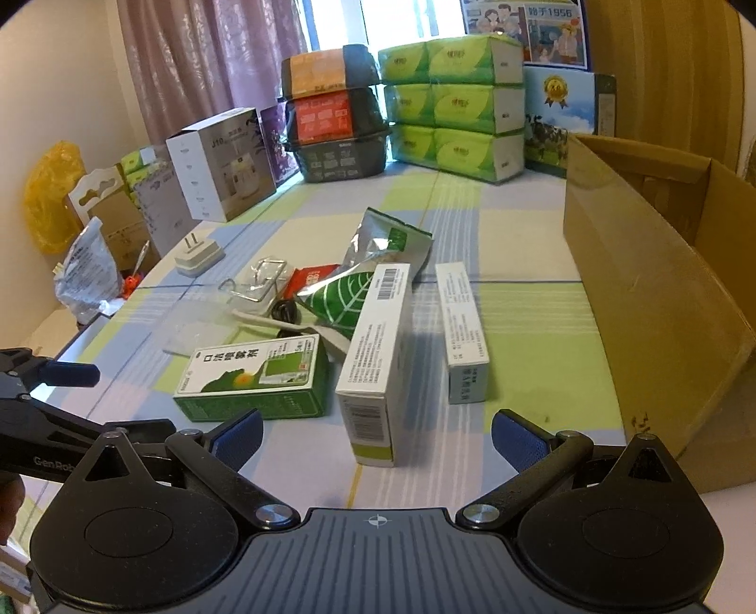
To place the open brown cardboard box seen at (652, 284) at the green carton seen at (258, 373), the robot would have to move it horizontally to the left in the image.
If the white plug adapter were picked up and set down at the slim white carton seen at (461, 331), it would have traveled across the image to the right.
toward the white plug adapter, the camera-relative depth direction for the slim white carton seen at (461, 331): farther
